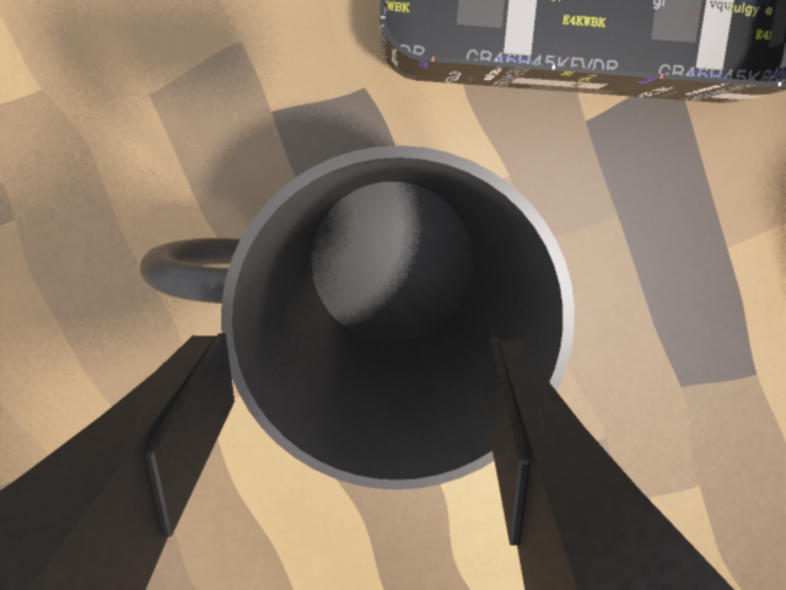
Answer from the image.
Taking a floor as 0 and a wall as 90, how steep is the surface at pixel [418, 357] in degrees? 85
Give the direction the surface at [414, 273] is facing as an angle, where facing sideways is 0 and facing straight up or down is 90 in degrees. 90
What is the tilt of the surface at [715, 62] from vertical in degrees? 90
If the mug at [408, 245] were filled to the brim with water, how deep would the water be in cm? 11.2
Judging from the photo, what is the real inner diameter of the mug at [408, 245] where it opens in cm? 8.1
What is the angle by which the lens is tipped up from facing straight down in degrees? 11
